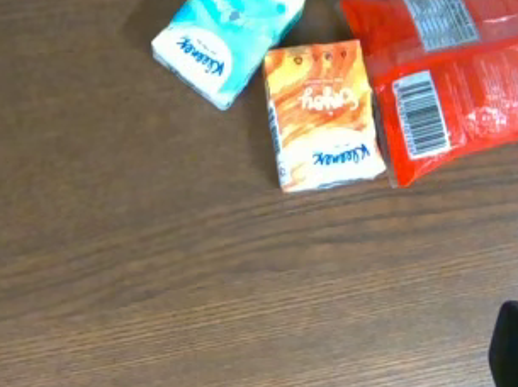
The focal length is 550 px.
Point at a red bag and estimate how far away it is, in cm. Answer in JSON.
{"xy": [489, 53], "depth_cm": 29.5}
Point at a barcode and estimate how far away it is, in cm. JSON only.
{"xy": [415, 89], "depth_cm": 29.2}
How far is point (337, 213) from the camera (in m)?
0.308
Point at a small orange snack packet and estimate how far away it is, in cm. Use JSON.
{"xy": [316, 78], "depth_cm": 29.3}
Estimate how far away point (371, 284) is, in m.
0.300
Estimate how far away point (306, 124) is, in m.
0.288
